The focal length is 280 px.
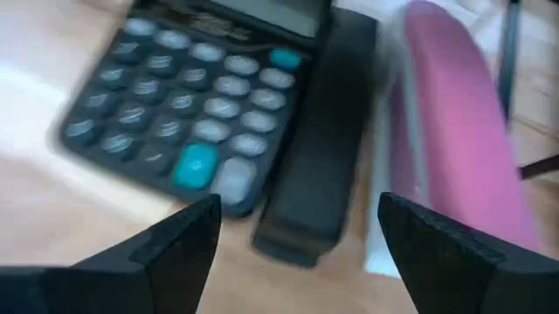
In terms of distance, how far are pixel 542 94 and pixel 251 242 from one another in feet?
0.77

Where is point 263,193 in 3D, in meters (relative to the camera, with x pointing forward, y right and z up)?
(0.144, -0.008, -0.018)

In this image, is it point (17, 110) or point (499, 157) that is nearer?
point (499, 157)

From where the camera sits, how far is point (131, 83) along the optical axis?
15.1 centimetres

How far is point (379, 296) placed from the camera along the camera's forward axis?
0.15 meters

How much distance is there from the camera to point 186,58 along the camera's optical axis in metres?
0.16

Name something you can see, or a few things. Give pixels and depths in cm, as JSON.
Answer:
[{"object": "calculator", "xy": [201, 96], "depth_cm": 15.3}]

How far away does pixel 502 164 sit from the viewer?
0.11 metres

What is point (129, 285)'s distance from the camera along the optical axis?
0.05 meters

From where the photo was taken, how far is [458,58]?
13.2cm

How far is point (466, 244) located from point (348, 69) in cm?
11.0

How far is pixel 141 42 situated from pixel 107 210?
9.4 cm

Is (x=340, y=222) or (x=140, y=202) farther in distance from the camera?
(x=140, y=202)

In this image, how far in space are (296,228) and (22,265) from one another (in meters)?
0.14

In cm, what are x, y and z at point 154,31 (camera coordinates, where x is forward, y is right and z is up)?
(15.9, -7.0, 7.0)

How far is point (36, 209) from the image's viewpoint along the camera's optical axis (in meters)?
0.15

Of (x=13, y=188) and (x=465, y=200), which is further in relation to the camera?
(x=13, y=188)

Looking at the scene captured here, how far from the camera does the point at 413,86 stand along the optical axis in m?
0.13
